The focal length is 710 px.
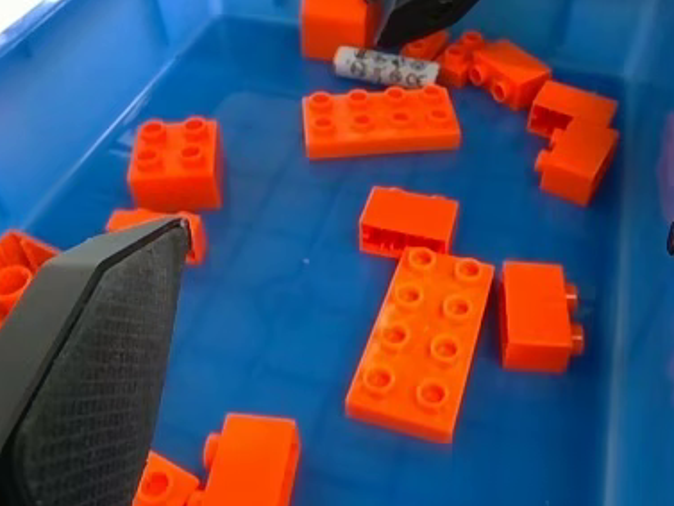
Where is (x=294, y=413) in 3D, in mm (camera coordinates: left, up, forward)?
(12, -47, 210)

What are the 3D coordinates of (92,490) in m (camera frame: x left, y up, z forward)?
(0.024, -0.023, 0.071)

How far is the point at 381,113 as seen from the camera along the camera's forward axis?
281mm

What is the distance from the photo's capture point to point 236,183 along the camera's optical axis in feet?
0.907

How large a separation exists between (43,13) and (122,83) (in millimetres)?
53

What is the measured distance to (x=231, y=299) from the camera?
9.41 inches

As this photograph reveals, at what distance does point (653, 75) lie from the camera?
0.263 meters

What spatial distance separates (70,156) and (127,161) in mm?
22

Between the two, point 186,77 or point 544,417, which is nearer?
point 544,417

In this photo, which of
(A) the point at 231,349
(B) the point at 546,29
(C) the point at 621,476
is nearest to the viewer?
(C) the point at 621,476

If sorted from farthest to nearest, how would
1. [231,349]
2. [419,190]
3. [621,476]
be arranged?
[419,190]
[231,349]
[621,476]

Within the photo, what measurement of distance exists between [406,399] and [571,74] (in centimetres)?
18.2

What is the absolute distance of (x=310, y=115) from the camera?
284 mm

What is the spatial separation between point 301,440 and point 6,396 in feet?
0.489

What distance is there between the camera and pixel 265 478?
0.185m

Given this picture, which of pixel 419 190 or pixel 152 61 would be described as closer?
pixel 419 190

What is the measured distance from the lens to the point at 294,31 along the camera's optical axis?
1.120 feet

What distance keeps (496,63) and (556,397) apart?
0.151 m

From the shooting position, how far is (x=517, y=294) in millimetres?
214

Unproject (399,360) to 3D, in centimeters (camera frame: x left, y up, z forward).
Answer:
(-1.9, -3.1, 21.0)

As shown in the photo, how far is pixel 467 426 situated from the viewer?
204mm

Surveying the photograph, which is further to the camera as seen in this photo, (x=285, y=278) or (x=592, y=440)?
(x=285, y=278)

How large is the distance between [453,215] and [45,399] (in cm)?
19.3
